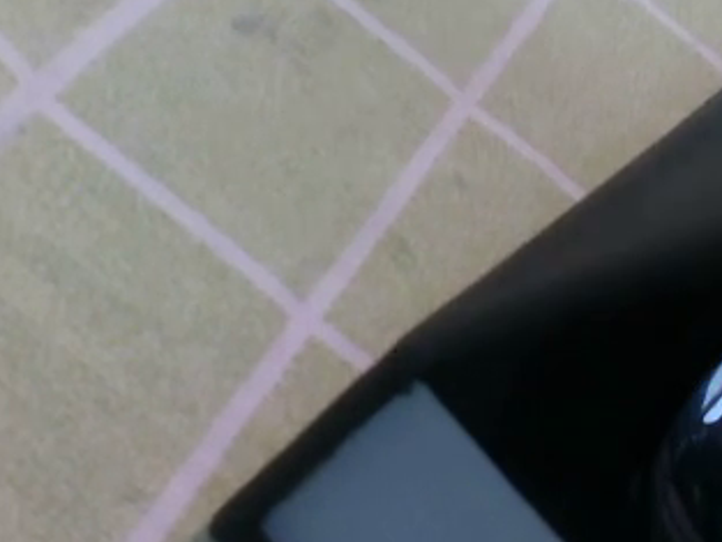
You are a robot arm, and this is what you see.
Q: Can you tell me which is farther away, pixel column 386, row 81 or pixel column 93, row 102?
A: Pixel column 386, row 81
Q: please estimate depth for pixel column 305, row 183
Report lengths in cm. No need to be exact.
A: 17 centimeters
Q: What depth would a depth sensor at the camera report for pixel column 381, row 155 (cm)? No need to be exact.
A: 17 centimeters
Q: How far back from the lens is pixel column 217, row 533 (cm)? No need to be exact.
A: 14 centimeters
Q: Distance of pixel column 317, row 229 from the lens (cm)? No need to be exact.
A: 16 centimeters
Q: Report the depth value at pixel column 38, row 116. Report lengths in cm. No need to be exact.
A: 15 centimeters
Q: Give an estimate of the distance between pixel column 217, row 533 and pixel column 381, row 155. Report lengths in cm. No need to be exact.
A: 6 centimeters
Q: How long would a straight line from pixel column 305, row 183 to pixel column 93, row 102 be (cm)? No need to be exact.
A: 3 centimeters
